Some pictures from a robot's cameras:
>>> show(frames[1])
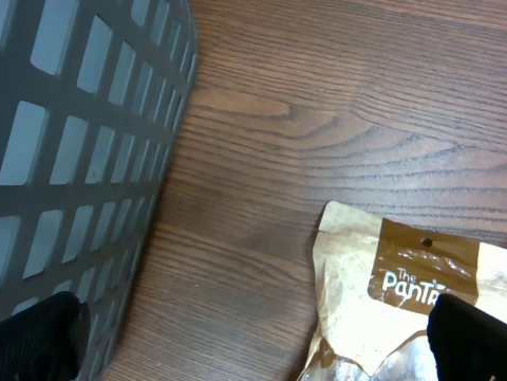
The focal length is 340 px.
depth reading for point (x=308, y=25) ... 27.6 cm
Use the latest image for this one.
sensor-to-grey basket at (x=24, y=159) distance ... 11.1 cm
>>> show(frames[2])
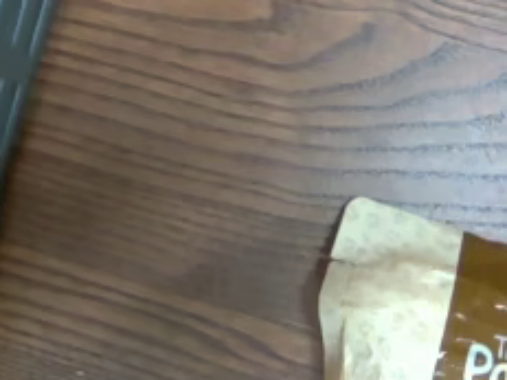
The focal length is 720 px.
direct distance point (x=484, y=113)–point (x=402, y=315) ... 8.3 cm
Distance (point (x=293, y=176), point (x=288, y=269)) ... 3.6 cm
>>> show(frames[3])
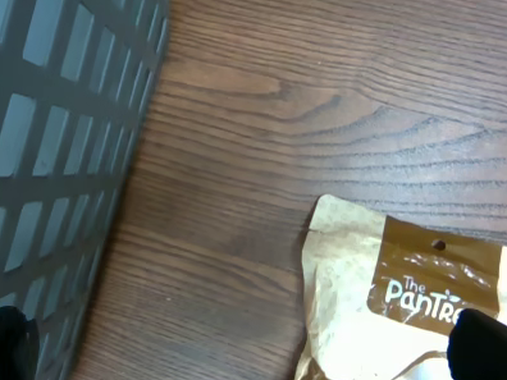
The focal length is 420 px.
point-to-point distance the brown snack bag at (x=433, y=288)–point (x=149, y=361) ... 19.4 cm
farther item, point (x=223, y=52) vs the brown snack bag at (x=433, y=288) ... point (x=223, y=52)
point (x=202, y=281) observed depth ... 28.6 cm
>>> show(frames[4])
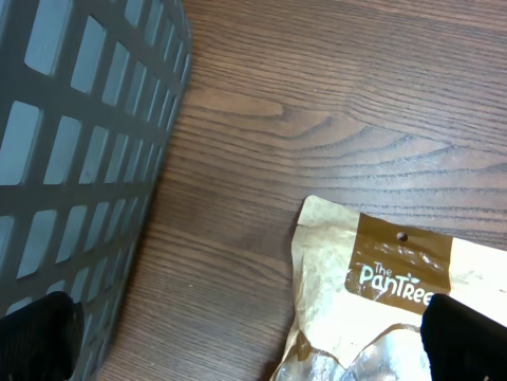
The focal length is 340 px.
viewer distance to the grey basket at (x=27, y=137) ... 11.1 cm
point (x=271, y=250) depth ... 28.1 cm
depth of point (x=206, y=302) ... 28.7 cm
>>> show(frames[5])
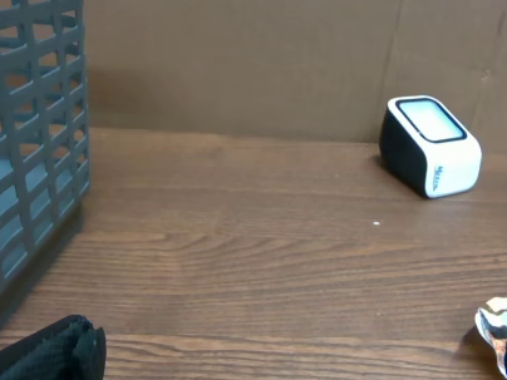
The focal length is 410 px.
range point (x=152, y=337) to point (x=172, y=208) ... 17.0 cm
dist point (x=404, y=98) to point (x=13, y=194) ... 44.1 cm
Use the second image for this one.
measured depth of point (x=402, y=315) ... 25.3 cm
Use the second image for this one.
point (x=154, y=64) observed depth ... 28.1 cm
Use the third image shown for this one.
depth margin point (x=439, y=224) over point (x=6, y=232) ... 12.5 cm
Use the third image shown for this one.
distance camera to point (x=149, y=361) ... 29.1 cm
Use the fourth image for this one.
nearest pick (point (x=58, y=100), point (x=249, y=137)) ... point (x=58, y=100)
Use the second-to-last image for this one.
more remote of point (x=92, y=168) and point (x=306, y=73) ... point (x=306, y=73)
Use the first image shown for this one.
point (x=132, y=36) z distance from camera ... 15.6 cm
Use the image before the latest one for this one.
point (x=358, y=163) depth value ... 27.3 cm
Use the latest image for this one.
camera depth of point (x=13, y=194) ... 28.3 cm
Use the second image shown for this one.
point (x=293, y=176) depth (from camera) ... 28.0 cm
